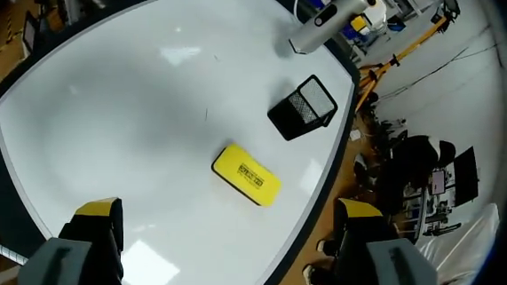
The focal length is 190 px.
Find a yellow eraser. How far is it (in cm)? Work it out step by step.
Location: (234, 165)
Endpoints: (237, 189), (258, 163)
Span in pixels = sqrt((258 - 237)^2 + (189 - 163)^2) = 33 px
Real span: about 5.0 cm
Depth = focal length * real span / span in pixels = 190 * 5.0 / 33 = 28.8 cm
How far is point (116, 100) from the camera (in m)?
0.258
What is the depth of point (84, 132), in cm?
22.1
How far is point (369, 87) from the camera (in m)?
1.431
